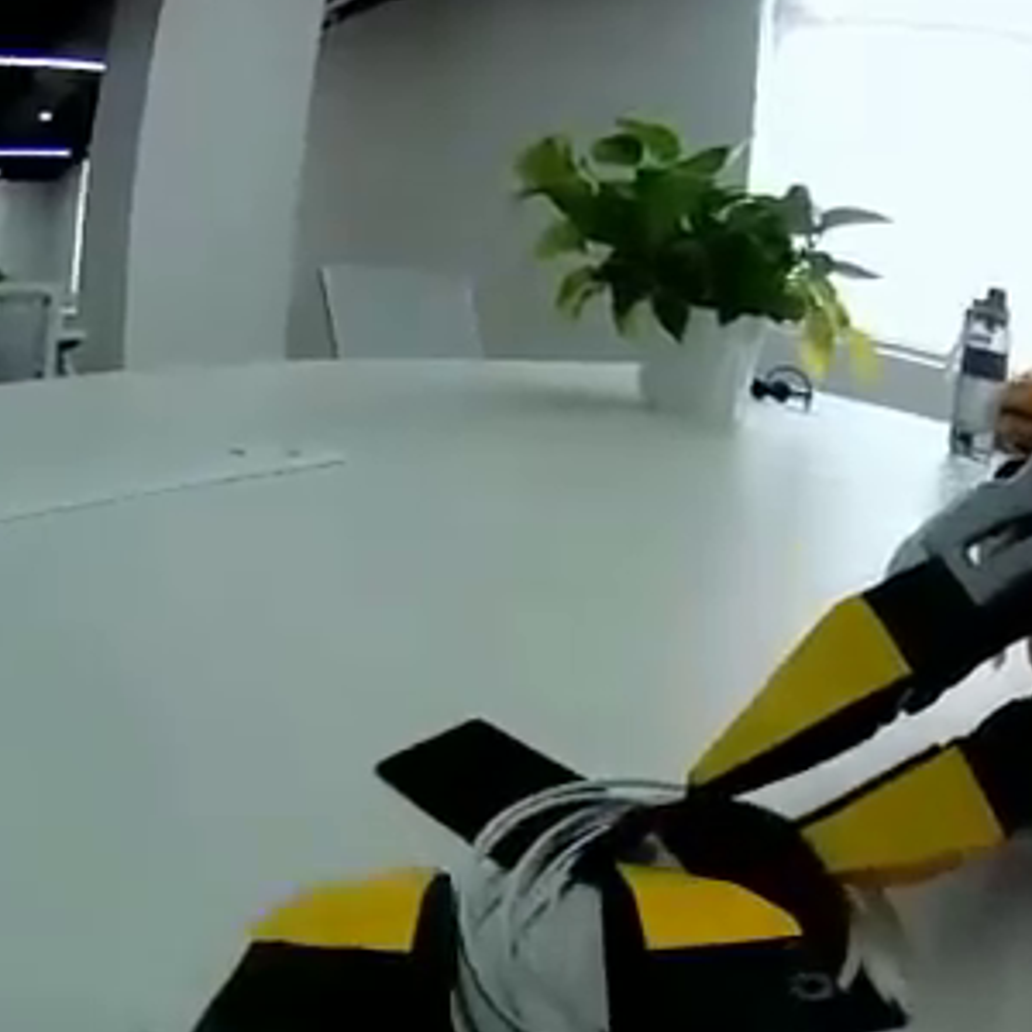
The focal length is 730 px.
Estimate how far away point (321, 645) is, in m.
0.220
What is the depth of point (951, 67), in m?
1.609
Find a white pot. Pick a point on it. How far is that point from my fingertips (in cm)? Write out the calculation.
Where the fingertips would meet: at (497, 822), depth ≈ 12.4 cm
White pot: at (696, 376), depth ≈ 78.2 cm
Forward = object depth − fingertip depth = 78.2 − 12.4 = 65.8 cm
Right of the fingertips ≈ 21.0 cm
Down from the fingertips ≈ -23.7 cm
Straight-line distance = √(forward² + right² + down²) = √(65.8² + 21.0² + (-23.7)²) = 73.0 cm
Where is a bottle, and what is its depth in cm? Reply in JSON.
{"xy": [978, 366], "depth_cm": 83.5}
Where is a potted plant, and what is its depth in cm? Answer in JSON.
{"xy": [665, 235], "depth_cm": 72.4}
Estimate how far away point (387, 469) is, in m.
0.437
